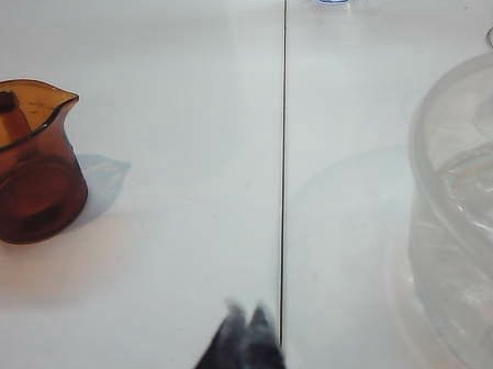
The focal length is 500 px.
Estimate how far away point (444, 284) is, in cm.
21.5
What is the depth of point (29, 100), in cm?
25.6
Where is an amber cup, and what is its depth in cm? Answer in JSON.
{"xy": [15, 146], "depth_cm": 21.7}
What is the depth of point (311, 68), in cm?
36.3
